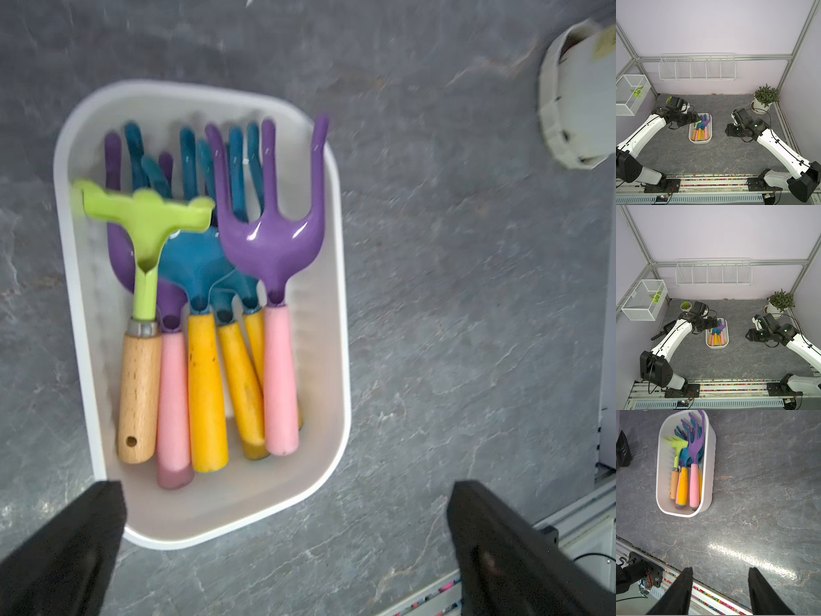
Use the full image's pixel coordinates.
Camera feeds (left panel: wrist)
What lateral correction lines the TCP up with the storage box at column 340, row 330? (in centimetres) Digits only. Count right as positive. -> 4.2
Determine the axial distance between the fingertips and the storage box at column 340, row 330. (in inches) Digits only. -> 5.6
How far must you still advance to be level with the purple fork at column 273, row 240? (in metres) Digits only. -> 0.155
